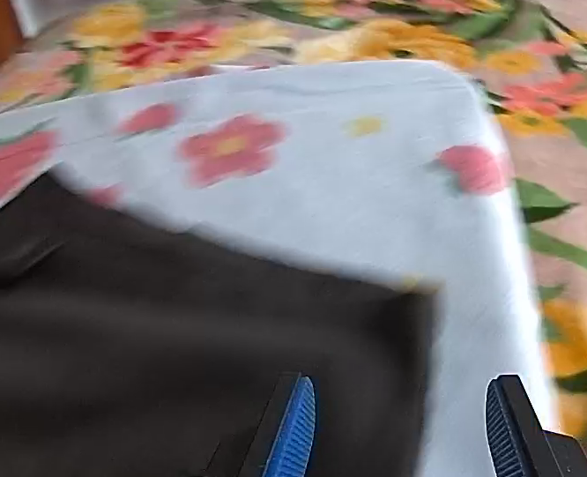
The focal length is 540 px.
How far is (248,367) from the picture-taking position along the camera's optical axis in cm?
21.4

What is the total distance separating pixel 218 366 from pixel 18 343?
0.351 ft

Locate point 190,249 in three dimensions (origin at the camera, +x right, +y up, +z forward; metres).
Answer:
(-0.052, -0.005, 0.274)

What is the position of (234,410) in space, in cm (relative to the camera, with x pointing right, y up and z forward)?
(-2.4, -6.4, 20.1)

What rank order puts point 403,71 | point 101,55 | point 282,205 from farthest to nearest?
point 101,55, point 403,71, point 282,205

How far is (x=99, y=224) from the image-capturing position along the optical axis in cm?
30.0

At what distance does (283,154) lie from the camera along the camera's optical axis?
0.32m

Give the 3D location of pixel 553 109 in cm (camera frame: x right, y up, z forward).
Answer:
(36.9, 19.1, 71.6)

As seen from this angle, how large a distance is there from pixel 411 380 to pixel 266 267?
0.09 m

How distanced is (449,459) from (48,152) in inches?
13.59

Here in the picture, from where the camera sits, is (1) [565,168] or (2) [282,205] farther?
(1) [565,168]

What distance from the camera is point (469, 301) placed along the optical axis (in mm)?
221

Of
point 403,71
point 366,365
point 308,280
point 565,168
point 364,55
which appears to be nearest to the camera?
point 366,365

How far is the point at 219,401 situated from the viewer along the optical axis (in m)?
0.21

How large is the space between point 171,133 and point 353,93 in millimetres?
124

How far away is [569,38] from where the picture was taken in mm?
904

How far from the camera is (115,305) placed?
0.824 ft

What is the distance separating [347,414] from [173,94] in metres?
0.29

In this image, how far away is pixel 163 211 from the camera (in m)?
0.30

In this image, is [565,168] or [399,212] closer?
[399,212]

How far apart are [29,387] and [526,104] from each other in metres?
0.74

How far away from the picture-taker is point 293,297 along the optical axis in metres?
0.24

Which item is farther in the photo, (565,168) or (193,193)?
(565,168)
